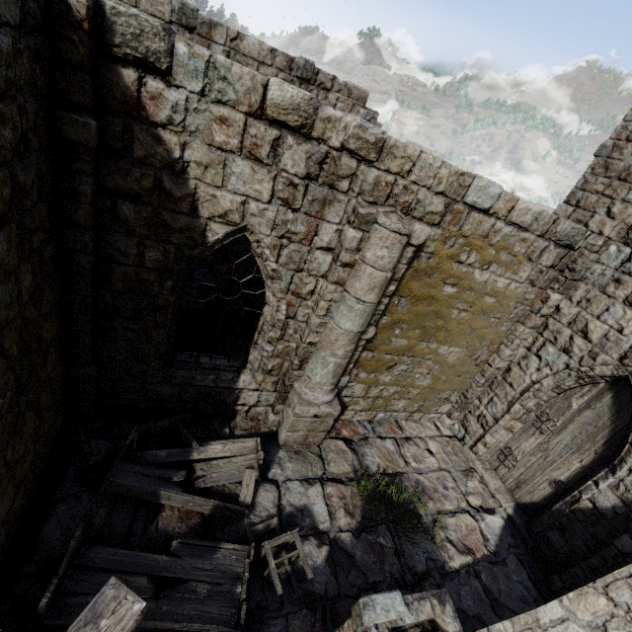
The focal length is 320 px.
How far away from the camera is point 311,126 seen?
4.07 metres

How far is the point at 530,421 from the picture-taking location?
25.1 ft

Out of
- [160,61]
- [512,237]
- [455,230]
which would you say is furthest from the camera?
[512,237]

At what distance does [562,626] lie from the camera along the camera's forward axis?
4.64 meters

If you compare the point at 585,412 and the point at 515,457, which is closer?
the point at 585,412

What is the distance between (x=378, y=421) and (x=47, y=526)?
677cm

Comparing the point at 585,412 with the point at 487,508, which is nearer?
the point at 585,412

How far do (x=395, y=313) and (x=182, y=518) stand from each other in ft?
16.8

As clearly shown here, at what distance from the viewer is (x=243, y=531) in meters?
5.16

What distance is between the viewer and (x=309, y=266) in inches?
208

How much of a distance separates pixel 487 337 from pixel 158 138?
24.9 feet

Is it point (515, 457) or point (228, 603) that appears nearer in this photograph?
point (228, 603)

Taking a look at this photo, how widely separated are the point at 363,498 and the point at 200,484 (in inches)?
127

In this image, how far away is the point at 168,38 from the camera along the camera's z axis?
10.7ft

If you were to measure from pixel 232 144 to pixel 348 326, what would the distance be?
3.23 meters

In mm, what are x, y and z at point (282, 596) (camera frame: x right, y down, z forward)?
(-487, 4133, 4648)

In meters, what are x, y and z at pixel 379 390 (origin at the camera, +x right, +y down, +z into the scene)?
(1.56, 1.83, 7.75)

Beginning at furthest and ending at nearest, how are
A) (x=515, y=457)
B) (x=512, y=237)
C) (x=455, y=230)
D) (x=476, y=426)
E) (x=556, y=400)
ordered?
(x=476, y=426), (x=515, y=457), (x=556, y=400), (x=512, y=237), (x=455, y=230)

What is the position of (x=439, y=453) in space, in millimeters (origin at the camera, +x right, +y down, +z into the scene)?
(3251, 3614, 8289)

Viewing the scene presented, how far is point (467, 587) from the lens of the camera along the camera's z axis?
5.72m

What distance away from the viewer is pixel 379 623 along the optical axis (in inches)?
120

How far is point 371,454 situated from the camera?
7434mm

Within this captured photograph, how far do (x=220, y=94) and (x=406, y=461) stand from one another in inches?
315
